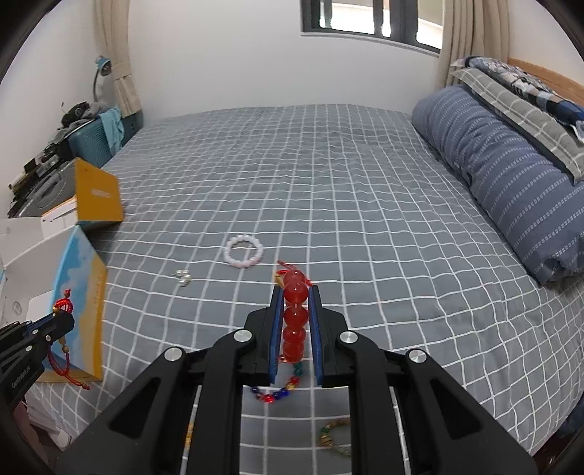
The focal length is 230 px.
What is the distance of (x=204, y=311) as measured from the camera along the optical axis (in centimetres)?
27.5

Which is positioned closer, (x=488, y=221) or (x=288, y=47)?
(x=488, y=221)

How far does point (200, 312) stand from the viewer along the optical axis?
27.2 cm

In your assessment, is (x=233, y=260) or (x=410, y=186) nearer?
(x=233, y=260)

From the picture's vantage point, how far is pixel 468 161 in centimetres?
48.7

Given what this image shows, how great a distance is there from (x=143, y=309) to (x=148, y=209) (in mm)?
304

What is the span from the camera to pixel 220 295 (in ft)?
0.97

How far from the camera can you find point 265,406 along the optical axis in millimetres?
191

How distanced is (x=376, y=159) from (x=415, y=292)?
19.18 inches

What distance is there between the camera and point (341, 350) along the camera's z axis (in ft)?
0.23

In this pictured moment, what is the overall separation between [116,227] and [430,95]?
1.16 metres

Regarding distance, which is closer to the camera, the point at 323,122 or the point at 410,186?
the point at 410,186

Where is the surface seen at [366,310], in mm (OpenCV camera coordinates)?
(92, 97, 278)

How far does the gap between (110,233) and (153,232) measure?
0.15m

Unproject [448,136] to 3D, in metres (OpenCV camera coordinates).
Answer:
(0.494, -0.333, 0.560)

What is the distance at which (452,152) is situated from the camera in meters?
0.56

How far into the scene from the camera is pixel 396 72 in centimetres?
79.5

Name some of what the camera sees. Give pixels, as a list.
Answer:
- orange box (97, 197)
- striped blue bolster (511, 175)
- red bead bracelet (295, 314)
